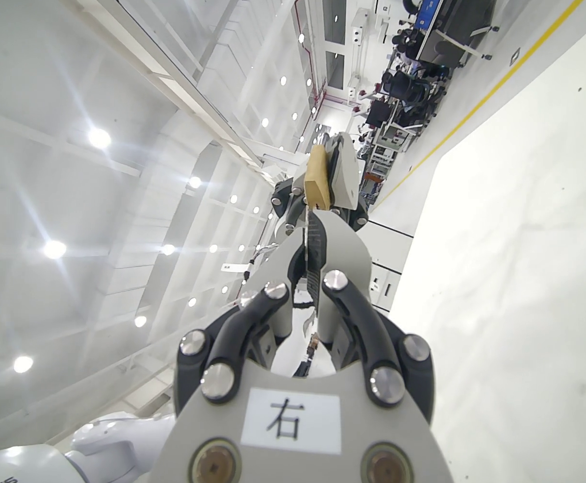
pixel <92, 326>/pixel <457, 371> closer to camera ... Pixel <457, 371>
camera range to pixel <226, 390> ... 3 inches
pixel <387, 395> distance to camera ... 3 inches
